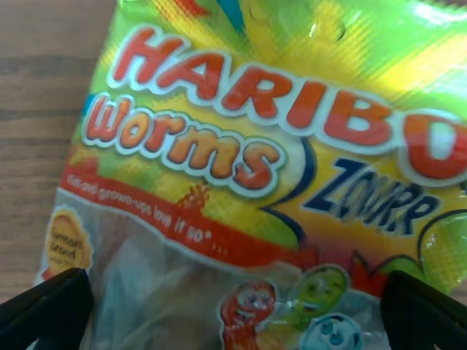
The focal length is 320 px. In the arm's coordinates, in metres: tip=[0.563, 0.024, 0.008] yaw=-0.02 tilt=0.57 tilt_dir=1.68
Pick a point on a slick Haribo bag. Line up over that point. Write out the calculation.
Slick Haribo bag: at (305, 151)
Where the gripper would land: (231, 287)
Error right in the picture: about 0.020 m
Error up in the picture: about 0.039 m
Picture right, in the arm's axes = (cos(yaw), sin(yaw)) = (cos(-0.02), sin(-0.02)) = (1.000, -0.020)
Picture up, in the arm's axes = (-sin(yaw), cos(yaw)) = (0.020, 1.000)
Move = error right * picture right + error up * picture up = 0.020 * (1.000, -0.020) + 0.039 * (0.020, 1.000) = (0.021, 0.039) m
Goal = tip + move = (0.563, 0.024) + (0.021, 0.039) = (0.584, 0.063) m
Distance to move = sqrt(0.021^2 + 0.039^2) = 0.044 m
Lined up before moving (within 0.02 m)? 0.044 >= 0.02, so no
